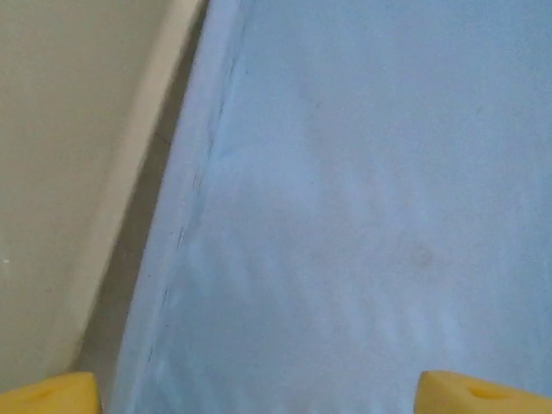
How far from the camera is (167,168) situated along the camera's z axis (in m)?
0.170

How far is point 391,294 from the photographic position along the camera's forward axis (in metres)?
0.185

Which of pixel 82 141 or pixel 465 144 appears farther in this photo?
pixel 465 144

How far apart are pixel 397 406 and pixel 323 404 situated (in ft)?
0.107

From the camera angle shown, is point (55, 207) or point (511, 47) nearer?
point (55, 207)

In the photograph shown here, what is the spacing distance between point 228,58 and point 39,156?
8.2 cm

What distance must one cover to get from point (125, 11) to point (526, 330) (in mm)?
216

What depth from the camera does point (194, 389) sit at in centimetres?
17.1

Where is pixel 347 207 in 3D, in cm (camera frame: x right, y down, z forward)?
(2.9, 0.0, 18.3)

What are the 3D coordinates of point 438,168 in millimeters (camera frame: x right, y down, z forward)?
(69, -16, 191)

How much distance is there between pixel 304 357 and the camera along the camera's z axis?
178 millimetres

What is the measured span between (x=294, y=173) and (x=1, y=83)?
4.61 inches

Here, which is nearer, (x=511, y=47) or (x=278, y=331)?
(x=278, y=331)

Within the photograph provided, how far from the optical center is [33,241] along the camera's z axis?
0.163 m

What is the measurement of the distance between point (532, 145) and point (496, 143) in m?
0.018

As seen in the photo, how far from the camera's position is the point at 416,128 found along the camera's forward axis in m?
0.189

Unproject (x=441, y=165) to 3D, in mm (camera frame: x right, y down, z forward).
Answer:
(70, -17, 191)

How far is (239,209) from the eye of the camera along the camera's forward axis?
176 mm

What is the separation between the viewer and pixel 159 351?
170mm

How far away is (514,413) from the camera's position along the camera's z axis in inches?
2.84

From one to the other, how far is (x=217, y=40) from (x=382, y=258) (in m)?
0.110
